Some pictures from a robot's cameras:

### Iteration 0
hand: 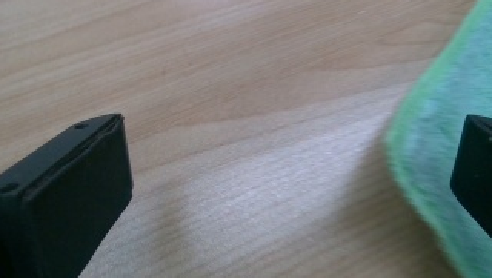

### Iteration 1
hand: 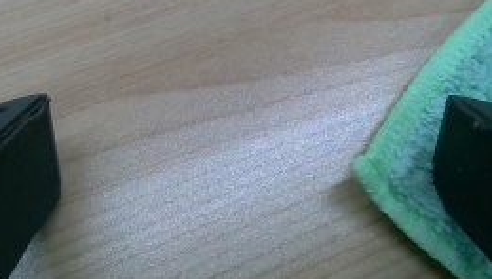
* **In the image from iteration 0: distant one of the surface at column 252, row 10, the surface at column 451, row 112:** The surface at column 252, row 10.
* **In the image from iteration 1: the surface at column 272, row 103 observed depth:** 4 inches.
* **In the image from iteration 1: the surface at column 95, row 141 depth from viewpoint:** 4 inches.
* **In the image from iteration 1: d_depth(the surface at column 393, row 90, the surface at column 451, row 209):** 1 inch.
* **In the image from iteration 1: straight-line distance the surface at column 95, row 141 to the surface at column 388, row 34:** 3 inches.
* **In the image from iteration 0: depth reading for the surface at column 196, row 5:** 6 inches.
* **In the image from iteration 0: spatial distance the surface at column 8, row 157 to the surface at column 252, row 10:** 4 inches.
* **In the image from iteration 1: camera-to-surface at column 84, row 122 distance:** 4 inches.
